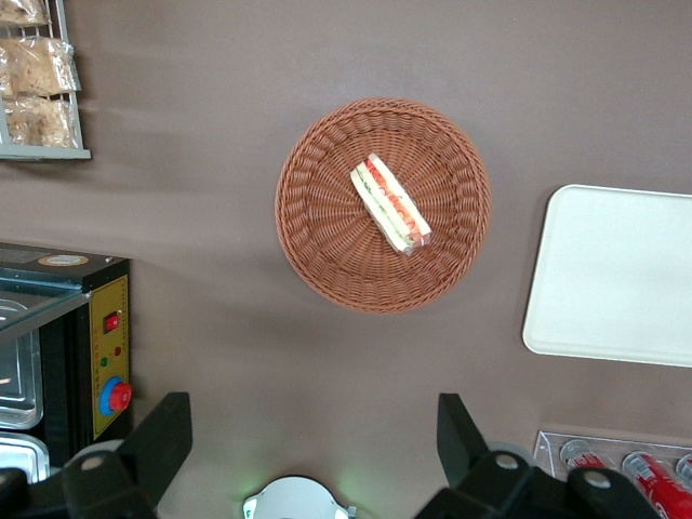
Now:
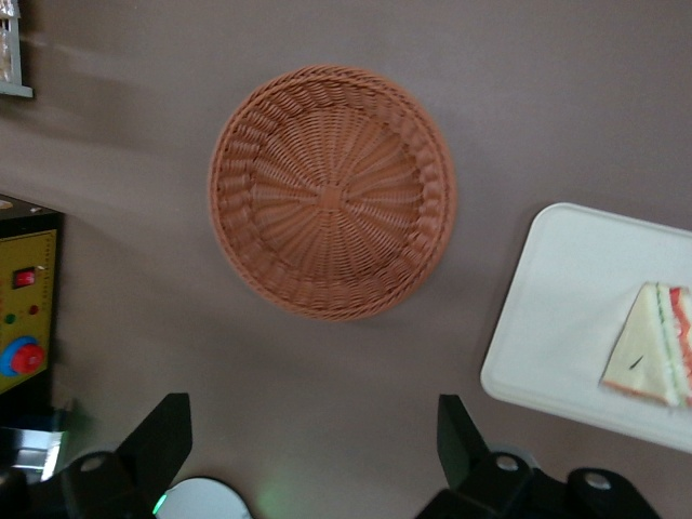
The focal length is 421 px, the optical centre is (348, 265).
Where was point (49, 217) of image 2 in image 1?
[121, 265]
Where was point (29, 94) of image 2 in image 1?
[88, 156]
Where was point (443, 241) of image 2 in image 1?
[485, 230]
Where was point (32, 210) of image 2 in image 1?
[107, 260]
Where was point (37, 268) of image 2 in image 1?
[118, 312]
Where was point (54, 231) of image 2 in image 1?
[126, 277]
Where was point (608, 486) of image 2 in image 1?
on the gripper
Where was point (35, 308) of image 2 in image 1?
[118, 349]
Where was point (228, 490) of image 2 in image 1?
[315, 483]
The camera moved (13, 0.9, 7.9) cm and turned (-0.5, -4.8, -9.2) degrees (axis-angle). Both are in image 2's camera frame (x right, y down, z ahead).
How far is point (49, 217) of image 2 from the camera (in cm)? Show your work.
In image 1: (121, 265)
Lens distortion: small
Without the rotation = (121, 265) rotated by (0.5, 4.8, 9.2) degrees = (167, 229)
Parallax in x = 167 - 49 = 118 px
Pixels from centre = 167 - 348 = -181 px
Depth = (focal length * move right - pixels from centre * move ahead) / parallax = (421 * 13 - (-181) * 7.9) / 118 = (5473 - (-1429.9)) / 118 = 6902.9 / 118 = 58.5 cm
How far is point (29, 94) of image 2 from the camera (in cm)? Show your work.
In image 1: (88, 156)
Lens distortion: small
Without the rotation = (88, 156) rotated by (0.5, 4.8, 9.2) degrees = (153, 121)
Parallax in x = 153 - 29 = 124 px
Pixels from centre = 153 - 348 = -195 px
Depth = (focal length * move right - pixels from centre * move ahead) / parallax = (421 * 13 - (-195) * 7.9) / 124 = (5473 - (-1540.5)) / 124 = 7013.5 / 124 = 56.6 cm
